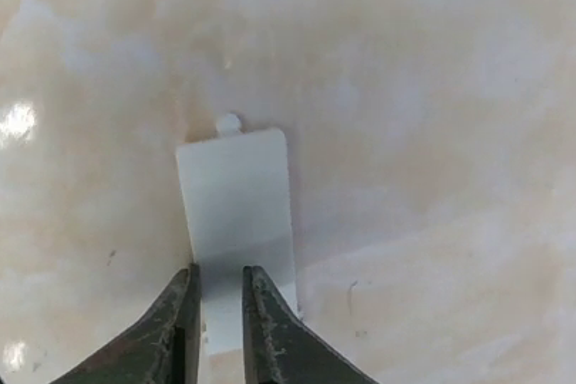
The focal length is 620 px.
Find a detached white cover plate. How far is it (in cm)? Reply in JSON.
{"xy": [233, 175], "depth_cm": 13.8}
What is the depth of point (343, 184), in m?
0.145
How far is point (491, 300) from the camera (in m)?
0.174
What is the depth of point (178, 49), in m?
0.121
